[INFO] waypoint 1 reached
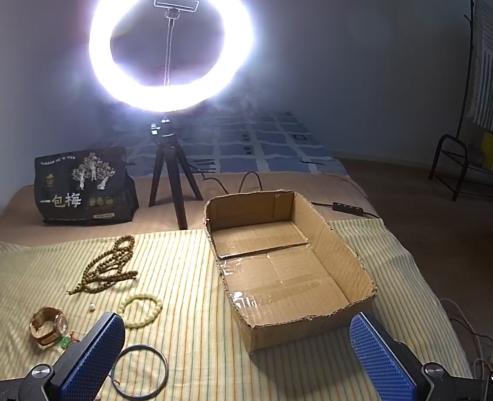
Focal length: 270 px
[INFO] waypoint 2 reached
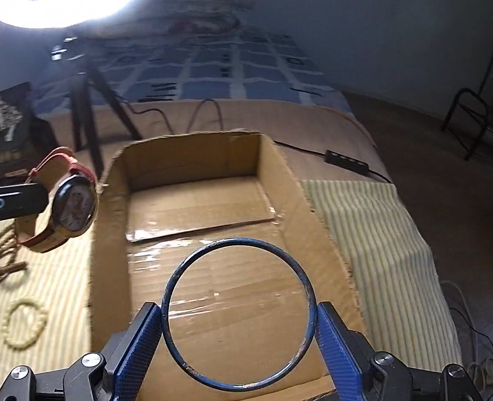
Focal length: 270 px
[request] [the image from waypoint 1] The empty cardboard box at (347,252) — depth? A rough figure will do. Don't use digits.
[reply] three hundred forty-seven millimetres
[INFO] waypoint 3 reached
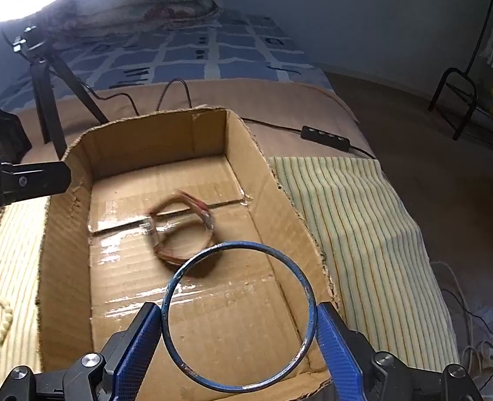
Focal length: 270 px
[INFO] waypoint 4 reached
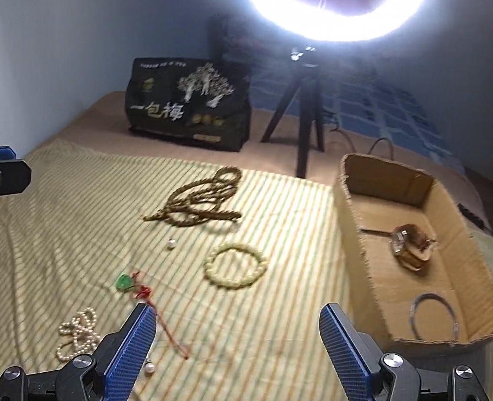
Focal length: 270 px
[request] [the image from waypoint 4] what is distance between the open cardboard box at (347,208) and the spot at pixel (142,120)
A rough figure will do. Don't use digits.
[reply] three hundred ninety millimetres
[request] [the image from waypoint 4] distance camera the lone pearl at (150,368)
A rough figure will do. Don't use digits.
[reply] one hundred seventy-five millimetres
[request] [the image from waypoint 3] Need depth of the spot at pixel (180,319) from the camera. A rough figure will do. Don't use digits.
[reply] one hundred seventy-seven millimetres
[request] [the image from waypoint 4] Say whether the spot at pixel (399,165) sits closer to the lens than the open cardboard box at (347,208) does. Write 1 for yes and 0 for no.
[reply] 0
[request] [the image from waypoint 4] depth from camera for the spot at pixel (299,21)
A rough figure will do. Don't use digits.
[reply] three hundred seven millimetres
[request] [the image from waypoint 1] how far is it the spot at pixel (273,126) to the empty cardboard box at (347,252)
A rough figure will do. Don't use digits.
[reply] one thousand nineteen millimetres
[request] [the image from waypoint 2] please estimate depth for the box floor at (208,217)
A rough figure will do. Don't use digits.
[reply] two hundred seventy-six millimetres
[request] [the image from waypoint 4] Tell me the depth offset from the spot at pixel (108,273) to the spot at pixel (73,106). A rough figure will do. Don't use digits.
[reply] three hundred two millimetres
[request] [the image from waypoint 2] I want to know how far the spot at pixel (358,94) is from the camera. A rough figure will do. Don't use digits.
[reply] one thousand five hundred fifty-nine millimetres
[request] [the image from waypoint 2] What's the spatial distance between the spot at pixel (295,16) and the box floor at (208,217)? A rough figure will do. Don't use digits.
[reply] one thousand four hundred sixty-one millimetres
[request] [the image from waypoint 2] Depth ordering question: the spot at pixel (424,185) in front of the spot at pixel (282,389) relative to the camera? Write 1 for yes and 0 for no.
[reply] 0
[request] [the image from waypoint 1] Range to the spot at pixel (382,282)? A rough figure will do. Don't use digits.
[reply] three hundred sixty-five millimetres
